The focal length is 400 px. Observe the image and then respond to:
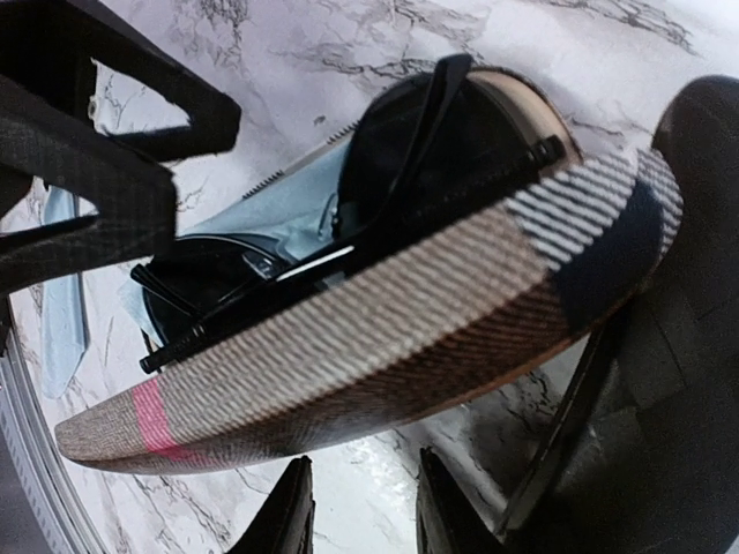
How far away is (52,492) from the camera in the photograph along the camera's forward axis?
21.4cm

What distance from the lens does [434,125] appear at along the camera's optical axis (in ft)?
0.294

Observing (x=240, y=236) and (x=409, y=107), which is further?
(x=240, y=236)

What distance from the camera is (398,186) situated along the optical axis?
93 mm

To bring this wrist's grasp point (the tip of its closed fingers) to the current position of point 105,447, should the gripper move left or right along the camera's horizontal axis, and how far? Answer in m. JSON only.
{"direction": "left", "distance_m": 0.048}

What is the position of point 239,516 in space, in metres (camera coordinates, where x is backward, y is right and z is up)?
(-0.138, -0.050, -0.099)

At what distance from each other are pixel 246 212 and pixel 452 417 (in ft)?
0.286

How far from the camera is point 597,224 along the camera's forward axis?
37 mm

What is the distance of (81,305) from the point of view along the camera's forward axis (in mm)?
202

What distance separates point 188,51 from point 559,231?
23.0 cm

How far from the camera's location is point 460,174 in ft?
0.284

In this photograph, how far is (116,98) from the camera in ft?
0.723

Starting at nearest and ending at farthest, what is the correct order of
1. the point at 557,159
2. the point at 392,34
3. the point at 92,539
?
the point at 557,159, the point at 392,34, the point at 92,539

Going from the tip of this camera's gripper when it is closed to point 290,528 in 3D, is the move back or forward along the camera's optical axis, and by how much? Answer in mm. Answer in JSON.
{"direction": "back", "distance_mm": 28}

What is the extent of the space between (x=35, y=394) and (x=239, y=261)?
0.862 feet

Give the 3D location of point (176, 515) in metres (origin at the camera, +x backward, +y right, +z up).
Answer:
(-0.152, -0.088, -0.115)

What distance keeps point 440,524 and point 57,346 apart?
258mm

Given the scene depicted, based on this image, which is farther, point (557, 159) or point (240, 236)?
point (240, 236)

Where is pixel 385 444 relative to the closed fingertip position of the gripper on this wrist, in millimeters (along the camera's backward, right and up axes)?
(-25, 7, -2)

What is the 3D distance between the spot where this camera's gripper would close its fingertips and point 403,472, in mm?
27

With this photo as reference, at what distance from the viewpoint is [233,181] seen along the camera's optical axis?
0.158 metres

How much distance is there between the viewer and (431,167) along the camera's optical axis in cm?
9.0

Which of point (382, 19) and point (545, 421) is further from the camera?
point (382, 19)

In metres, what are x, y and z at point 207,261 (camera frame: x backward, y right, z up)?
(-0.121, -0.049, 0.004)

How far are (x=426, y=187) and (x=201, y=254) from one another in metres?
0.075

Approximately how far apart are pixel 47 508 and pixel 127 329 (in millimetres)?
215

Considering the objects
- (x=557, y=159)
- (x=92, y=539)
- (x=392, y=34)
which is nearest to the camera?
(x=557, y=159)
